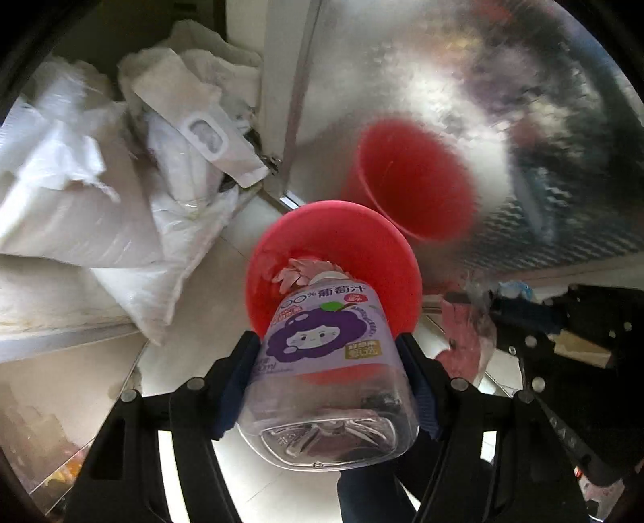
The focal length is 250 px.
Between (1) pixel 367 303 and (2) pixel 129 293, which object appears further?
(2) pixel 129 293

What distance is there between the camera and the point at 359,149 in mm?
233

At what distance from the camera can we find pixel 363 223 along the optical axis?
31.6 cm

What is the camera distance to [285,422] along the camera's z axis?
0.207 ft

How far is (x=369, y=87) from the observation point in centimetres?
15.8

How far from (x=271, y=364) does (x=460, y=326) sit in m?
0.099

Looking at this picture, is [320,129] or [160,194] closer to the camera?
[320,129]

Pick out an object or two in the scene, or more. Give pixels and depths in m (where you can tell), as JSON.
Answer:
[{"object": "clear bottle", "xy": [322, 362]}, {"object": "red bin", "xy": [342, 225], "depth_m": 0.328}, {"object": "shiny steel cabinet door", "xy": [523, 120]}]

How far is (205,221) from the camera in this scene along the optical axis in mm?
354

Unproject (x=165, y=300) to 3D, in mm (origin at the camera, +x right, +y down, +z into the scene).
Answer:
(-255, 49, 329)

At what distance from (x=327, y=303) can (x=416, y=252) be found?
260 mm

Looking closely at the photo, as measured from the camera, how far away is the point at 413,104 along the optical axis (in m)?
0.148

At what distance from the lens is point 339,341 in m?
0.084

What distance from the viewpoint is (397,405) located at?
2.54 inches

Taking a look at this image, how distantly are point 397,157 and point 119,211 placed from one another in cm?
31.6

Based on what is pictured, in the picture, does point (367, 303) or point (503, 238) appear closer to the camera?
point (367, 303)

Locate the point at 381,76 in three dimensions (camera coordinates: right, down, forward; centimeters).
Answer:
(4.2, -14.7, 14.1)

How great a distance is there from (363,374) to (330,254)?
0.330 metres
